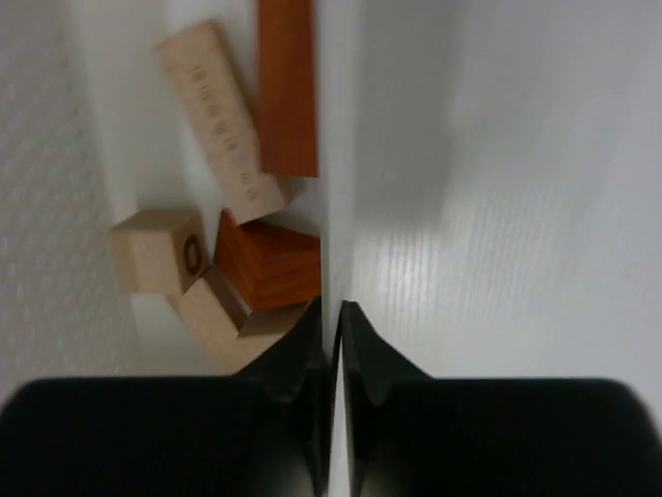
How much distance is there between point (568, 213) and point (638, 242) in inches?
1.31

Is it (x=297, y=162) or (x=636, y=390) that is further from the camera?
(x=636, y=390)

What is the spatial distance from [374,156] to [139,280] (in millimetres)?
110

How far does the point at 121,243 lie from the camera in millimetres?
164

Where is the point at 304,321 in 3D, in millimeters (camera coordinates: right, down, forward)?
(-10, 20, 119)

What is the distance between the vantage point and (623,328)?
0.616 feet

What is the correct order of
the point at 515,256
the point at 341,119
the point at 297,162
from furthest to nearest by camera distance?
the point at 515,256 > the point at 341,119 > the point at 297,162

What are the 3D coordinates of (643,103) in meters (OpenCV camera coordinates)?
(0.114, -0.056, 0.150)

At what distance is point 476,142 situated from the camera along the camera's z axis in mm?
161

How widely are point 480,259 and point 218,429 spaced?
168 mm

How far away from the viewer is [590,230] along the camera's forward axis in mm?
171

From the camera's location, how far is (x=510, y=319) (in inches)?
7.60

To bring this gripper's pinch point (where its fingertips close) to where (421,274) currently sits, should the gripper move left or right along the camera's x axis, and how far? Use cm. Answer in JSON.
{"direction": "right", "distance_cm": 4.1}

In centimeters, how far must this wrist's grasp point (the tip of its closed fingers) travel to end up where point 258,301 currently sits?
3.7

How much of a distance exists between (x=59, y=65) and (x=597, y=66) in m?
0.209

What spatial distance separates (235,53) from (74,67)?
7.3cm

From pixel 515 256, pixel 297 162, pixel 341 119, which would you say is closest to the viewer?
pixel 297 162

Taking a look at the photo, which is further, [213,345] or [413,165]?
[213,345]

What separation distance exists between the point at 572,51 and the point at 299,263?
12.9cm

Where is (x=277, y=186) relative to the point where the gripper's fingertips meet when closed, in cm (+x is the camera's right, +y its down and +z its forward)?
(-2.0, -4.7, 0.5)

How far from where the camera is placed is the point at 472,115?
156 mm

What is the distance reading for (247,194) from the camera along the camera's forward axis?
0.157 meters

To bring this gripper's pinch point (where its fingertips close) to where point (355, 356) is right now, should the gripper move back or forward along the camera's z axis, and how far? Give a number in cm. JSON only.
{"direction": "back", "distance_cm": 5.8}

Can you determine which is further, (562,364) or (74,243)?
(562,364)

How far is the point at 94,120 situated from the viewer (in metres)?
0.178

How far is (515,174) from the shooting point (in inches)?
6.52

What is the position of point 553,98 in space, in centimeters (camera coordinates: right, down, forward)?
(8.2, -5.9, 15.3)
